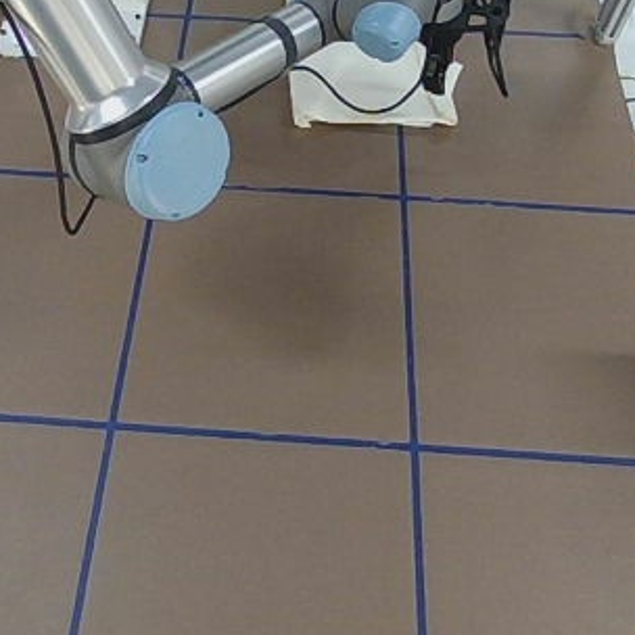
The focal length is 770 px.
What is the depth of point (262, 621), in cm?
88.6
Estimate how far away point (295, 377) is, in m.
1.058
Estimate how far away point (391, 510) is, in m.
0.958
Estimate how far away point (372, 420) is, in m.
1.025
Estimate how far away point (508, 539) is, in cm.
93.8
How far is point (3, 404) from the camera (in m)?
1.034
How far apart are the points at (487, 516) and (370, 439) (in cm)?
16.7
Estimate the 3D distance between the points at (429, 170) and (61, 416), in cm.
68.2
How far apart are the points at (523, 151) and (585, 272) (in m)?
0.239
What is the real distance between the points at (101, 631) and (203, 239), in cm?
54.2
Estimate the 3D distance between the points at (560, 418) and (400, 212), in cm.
38.1
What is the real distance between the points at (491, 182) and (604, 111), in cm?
27.3
